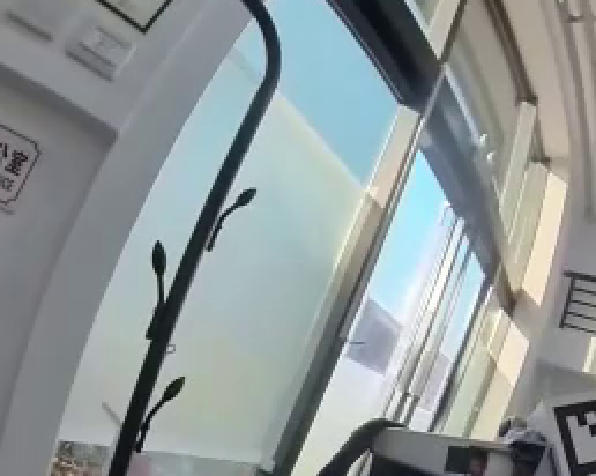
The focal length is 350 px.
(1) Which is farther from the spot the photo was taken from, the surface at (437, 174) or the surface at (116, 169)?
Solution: the surface at (437, 174)
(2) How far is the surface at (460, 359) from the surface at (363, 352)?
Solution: 1.35 m
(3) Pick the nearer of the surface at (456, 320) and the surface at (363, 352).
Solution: the surface at (363, 352)
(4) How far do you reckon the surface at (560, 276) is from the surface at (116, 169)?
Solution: 4.92 m
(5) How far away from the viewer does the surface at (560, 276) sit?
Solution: 3.92 m
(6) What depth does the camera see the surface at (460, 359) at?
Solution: 2.52 m
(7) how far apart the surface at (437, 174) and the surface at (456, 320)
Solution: 1.05 m
